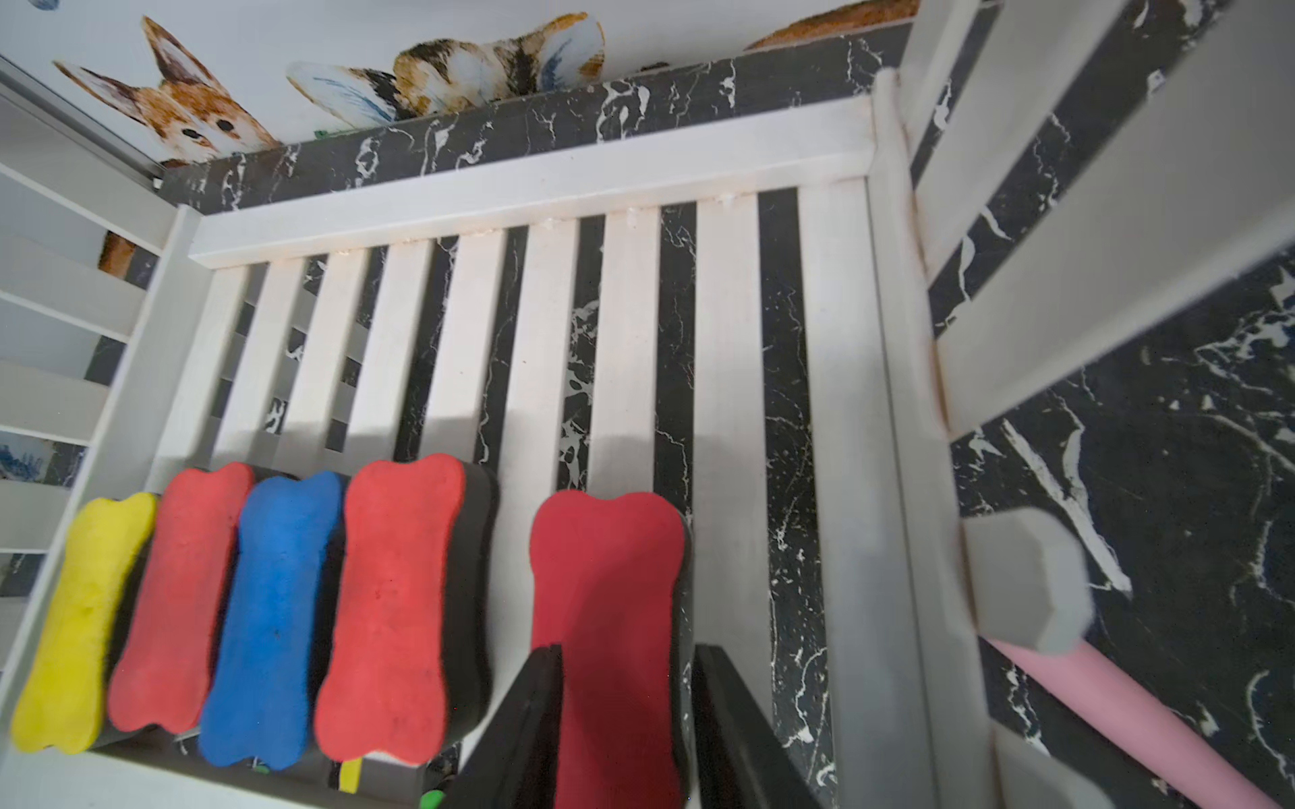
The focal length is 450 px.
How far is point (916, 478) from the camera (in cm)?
10.6
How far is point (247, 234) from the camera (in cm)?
20.1
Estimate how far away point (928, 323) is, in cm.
10.9
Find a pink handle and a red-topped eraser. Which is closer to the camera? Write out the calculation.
Pink handle: at (1086, 681), depth ≈ 17.8 cm
Red-topped eraser: at (159, 686), depth ≈ 12.9 cm
Depths: 12.9 < 17.8
Closer to the camera: red-topped eraser
